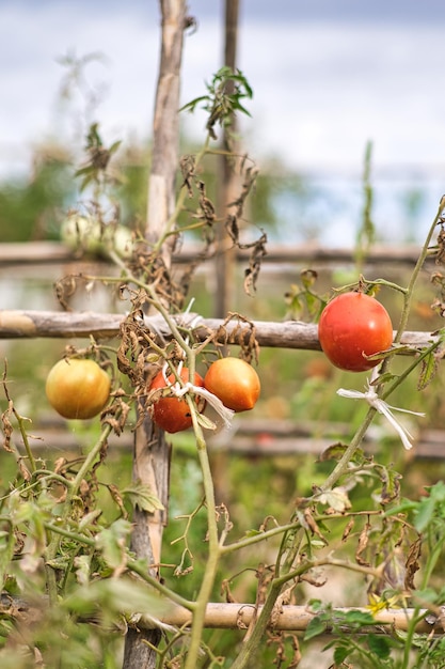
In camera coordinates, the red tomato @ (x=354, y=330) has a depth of 1031 millimeters.
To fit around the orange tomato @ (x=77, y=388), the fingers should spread 57 millimeters.
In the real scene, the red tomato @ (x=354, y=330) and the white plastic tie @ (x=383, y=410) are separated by 73 millimeters, point to point.
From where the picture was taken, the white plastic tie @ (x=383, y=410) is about 1009 millimeters away.
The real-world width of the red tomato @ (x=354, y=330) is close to 66 millimeters.
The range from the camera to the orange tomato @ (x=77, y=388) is 1157 millimeters.
